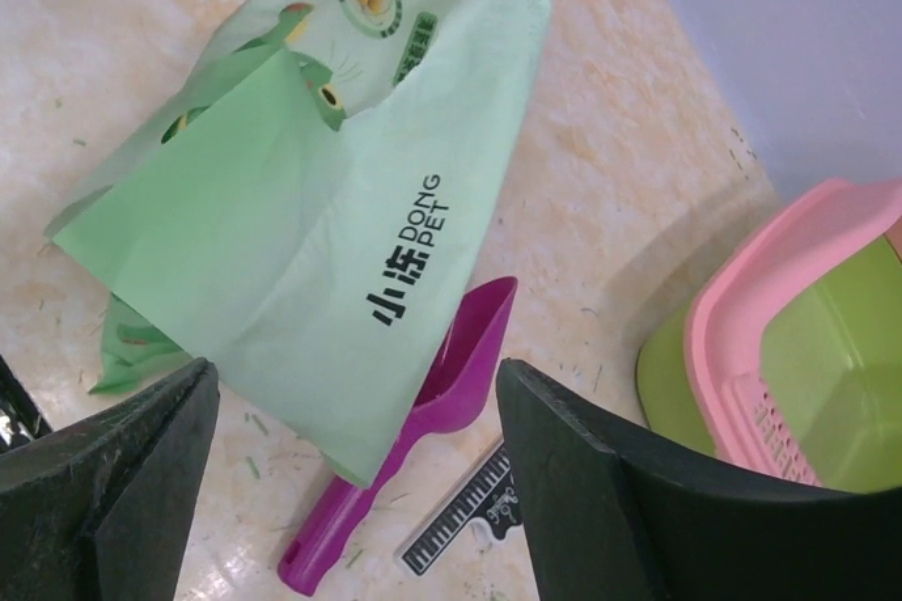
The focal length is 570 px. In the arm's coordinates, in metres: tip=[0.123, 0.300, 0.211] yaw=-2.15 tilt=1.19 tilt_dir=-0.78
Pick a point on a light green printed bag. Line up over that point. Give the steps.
Light green printed bag: pixel (358, 189)
Spot straight below the gripper: (213, 413)
Gap right in the picture ≈ 0.012 m
Gap up in the picture ≈ 0.068 m
Picture right, in the arm's axes = (cos(yaw), sin(yaw)) = (cos(-2.15), sin(-2.15)) = (-0.547, -0.837)
Picture up, in the arm's axes = (-sin(yaw), cos(yaw)) = (0.837, -0.547)
Move = gap right × picture right + gap up × picture up = 0.012 × (-0.547, -0.837) + 0.068 × (0.837, -0.547) = (0.050, -0.047) m
New position = tip + move = (0.123, 0.300) + (0.050, -0.047) = (0.173, 0.253) m
Length of the move = √(0.050² + (-0.047)²) = 0.069 m
Lined up to begin with (within 0.02 m)? 0.069 ≥ 0.02, so no
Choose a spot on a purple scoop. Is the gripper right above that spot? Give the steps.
Purple scoop: pixel (451, 401)
Spot straight below the gripper: (213, 413)
Gap right in the picture ≈ 0.126 m
Gap up in the picture ≈ 0.008 m
Picture right, in the arm's axes = (cos(yaw), sin(yaw)) = (cos(-2.15), sin(-2.15)) = (-0.547, -0.837)
Picture up, in the arm's axes = (-sin(yaw), cos(yaw)) = (0.837, -0.547)
Move = gap right × picture right + gap up × picture up = 0.126 × (-0.547, -0.837) + 0.008 × (0.837, -0.547) = (-0.062, -0.110) m
New position = tip + move = (0.123, 0.300) + (-0.062, -0.110) = (0.061, 0.190) m
Length of the move = √((-0.062)² + (-0.110)²) = 0.126 m
Lined up (within 0.02 m)? 0.126 ≥ 0.02, so no
